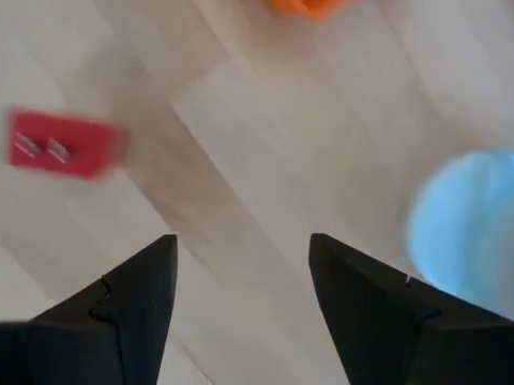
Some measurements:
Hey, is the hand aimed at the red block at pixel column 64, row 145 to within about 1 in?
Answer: no
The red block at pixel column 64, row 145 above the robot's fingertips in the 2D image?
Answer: yes
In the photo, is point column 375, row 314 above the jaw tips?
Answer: no
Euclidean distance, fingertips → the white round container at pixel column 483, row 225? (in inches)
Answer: 8 in
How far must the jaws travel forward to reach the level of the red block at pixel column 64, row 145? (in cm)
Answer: 6 cm
